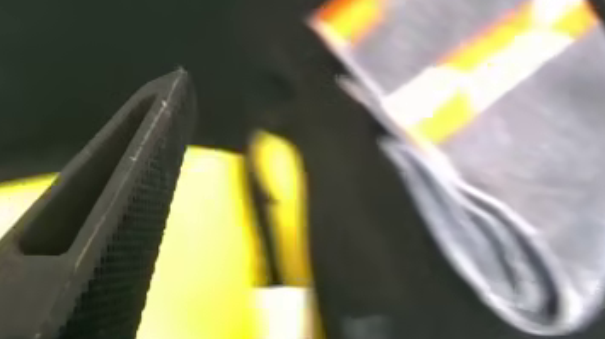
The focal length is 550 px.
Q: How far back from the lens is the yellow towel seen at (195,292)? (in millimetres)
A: Around 231 millimeters
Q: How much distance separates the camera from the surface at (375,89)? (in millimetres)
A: Around 313 millimeters
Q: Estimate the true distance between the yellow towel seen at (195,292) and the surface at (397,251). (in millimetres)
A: Around 124 millimeters
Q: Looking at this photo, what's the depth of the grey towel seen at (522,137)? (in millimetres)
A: Around 344 millimeters
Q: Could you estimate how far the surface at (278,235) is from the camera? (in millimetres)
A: Around 246 millimeters
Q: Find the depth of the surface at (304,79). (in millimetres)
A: Around 303 millimeters
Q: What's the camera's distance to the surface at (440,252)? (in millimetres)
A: Around 318 millimeters
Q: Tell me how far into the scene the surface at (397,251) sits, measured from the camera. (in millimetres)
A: Around 308 millimeters
